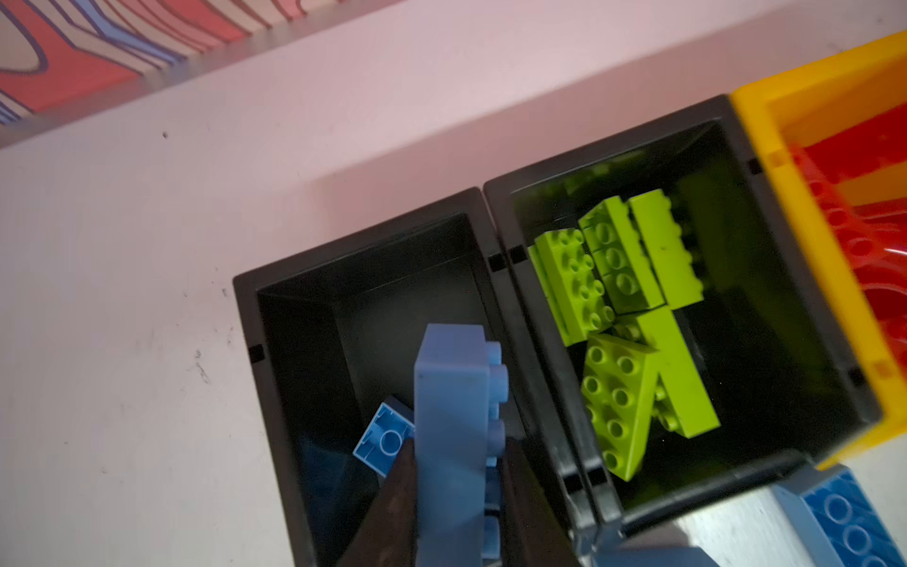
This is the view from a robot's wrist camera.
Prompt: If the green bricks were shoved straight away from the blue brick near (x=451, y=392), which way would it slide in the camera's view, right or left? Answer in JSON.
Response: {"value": "right"}

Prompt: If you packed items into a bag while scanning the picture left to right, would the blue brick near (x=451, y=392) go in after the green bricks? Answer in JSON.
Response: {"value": "no"}

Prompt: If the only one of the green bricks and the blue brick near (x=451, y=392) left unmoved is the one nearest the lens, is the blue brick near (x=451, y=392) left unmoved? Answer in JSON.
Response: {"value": "yes"}

